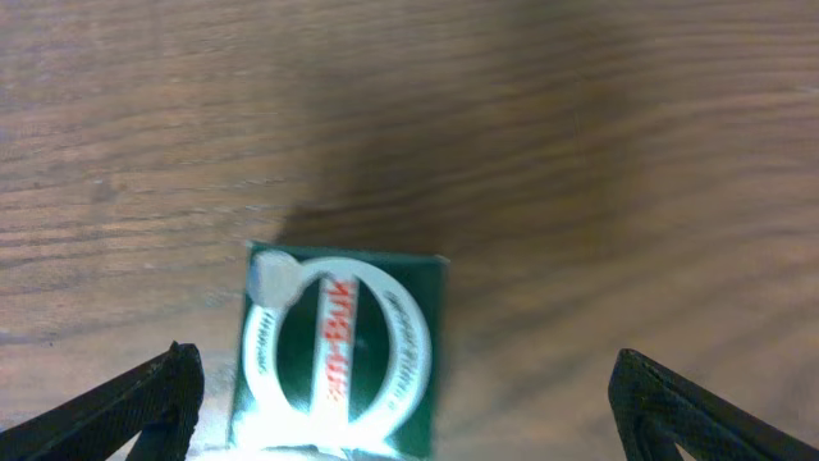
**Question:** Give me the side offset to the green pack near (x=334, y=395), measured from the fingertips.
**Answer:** left by 0.021 meters

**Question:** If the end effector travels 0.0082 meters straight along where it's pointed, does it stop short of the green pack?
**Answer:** yes

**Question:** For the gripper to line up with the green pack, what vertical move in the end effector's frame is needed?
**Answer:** down by 0.025 meters

